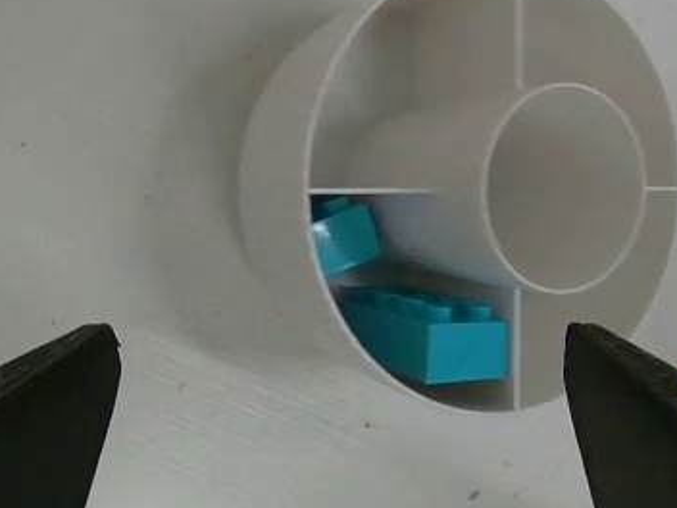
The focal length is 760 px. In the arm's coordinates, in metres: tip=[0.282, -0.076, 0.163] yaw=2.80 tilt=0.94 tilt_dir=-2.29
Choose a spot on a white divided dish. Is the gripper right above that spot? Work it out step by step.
White divided dish: pixel (485, 102)
Going straight down, the gripper lands at: (168, 287)
Offset right in the picture ≈ 0.074 m
Offset up in the picture ≈ 0.060 m
Picture right, in the arm's axes = (cos(yaw), sin(yaw)) = (cos(2.80), sin(2.80)) = (-0.942, 0.335)
Picture up, in the arm's axes = (-sin(yaw), cos(yaw)) = (-0.335, -0.942)
Move = offset right × picture right + offset up × picture up = 0.074 × (-0.942, 0.335) + 0.060 × (-0.335, -0.942) = (-0.090, -0.032) m
Goal = tip + move = (0.282, -0.076) + (-0.090, -0.032) = (0.192, -0.108) m
Length of the move = √((-0.090)² + (-0.032)²) = 0.096 m
Lined up (within 0.02 m)? 0.096 ≥ 0.02, so no
